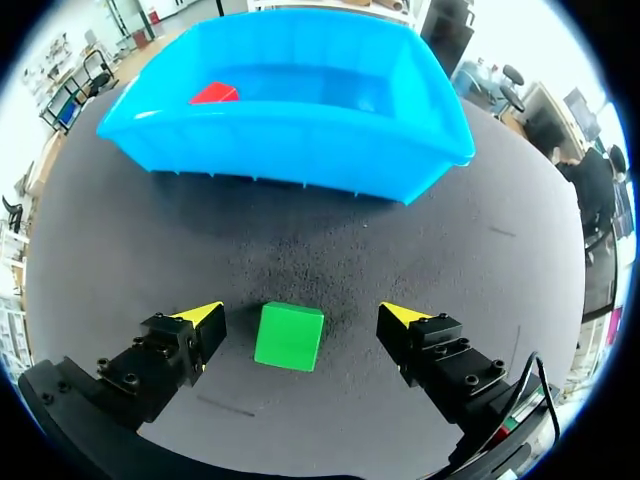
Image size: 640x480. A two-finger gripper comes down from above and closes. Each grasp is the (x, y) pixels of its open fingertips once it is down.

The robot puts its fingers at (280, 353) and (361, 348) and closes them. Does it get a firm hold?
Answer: No

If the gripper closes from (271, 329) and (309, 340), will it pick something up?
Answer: No

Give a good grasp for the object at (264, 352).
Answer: [[247, 321], [336, 338]]

